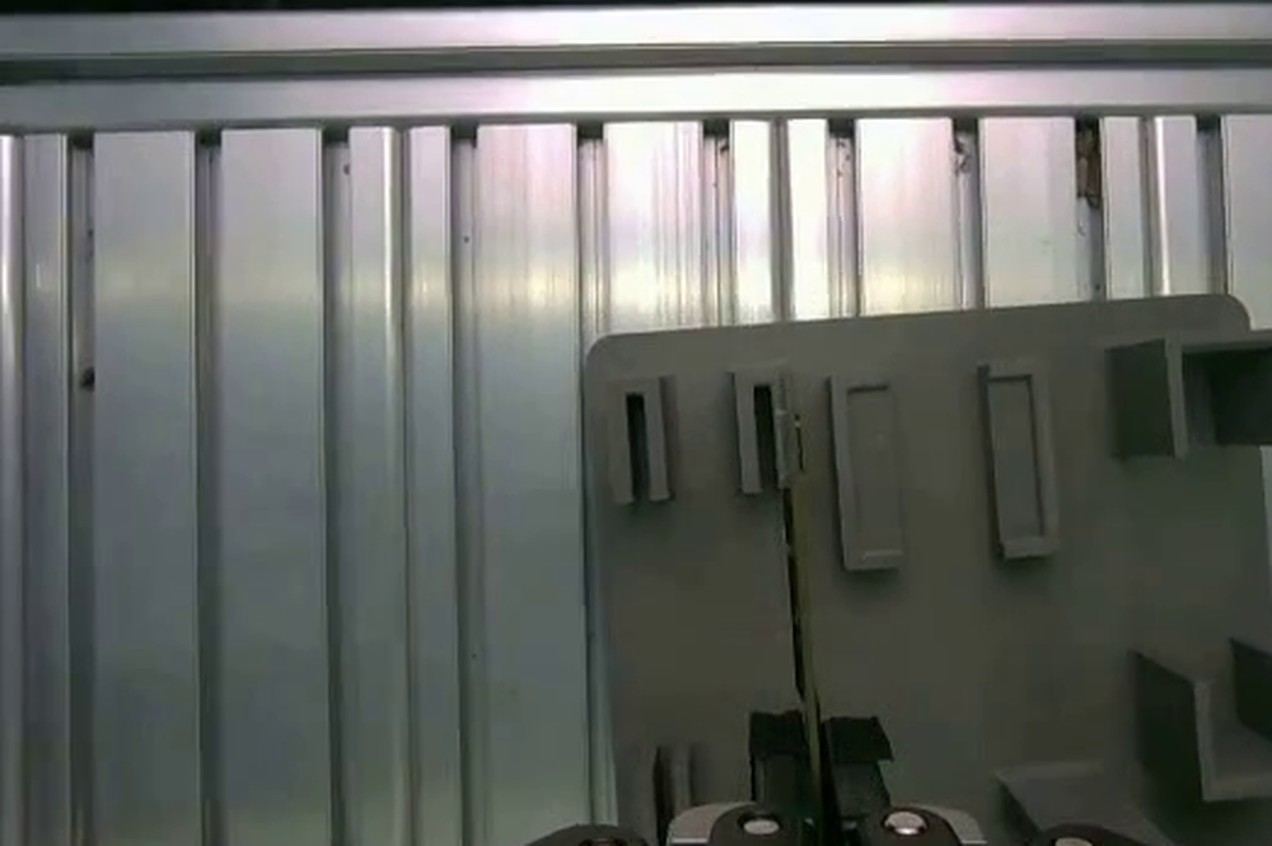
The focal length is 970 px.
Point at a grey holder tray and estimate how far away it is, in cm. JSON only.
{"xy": [1042, 591], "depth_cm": 29.4}
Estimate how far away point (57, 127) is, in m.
0.298
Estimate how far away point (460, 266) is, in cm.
30.4
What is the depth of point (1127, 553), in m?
0.295
